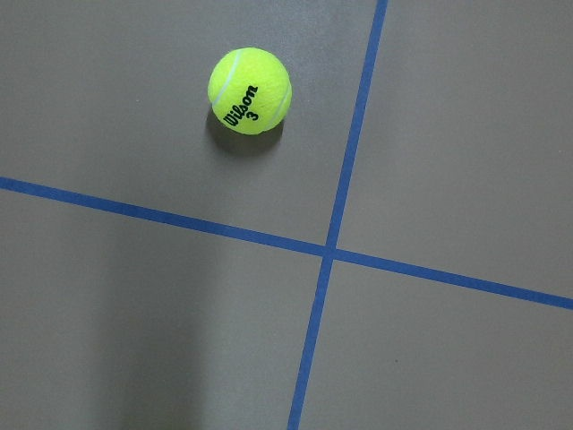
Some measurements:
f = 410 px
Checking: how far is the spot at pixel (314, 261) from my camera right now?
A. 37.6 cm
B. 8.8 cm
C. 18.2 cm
A

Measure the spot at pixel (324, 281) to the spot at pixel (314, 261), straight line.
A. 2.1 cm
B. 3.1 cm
A

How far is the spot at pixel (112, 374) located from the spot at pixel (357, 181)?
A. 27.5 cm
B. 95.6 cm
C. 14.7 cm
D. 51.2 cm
A

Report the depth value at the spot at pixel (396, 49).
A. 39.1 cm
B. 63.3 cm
A

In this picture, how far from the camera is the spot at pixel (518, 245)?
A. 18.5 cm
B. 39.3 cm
B

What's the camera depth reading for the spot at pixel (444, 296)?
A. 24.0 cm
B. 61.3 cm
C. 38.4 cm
C

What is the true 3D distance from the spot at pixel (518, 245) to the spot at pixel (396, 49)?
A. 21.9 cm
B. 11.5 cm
A

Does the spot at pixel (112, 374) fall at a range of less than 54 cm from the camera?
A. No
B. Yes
B

